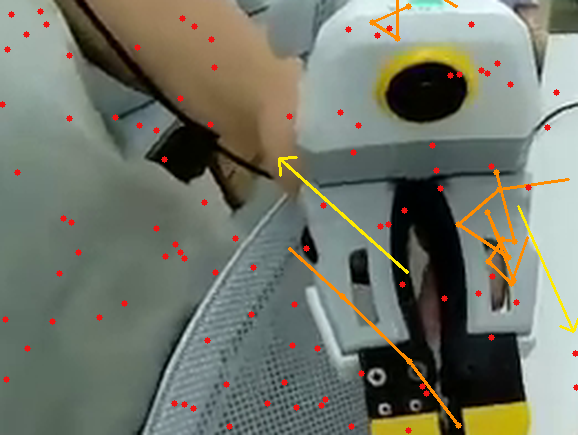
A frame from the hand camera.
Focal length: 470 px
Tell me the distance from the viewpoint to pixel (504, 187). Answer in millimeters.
151 millimetres
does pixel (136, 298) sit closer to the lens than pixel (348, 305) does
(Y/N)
N
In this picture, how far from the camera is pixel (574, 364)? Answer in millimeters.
266 millimetres
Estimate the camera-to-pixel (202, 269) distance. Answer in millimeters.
285 millimetres
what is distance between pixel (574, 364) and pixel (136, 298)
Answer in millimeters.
287 millimetres
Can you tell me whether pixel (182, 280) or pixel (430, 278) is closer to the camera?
pixel (430, 278)
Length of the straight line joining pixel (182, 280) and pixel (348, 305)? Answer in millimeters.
152 millimetres
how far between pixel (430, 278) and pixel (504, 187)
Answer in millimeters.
42 millimetres
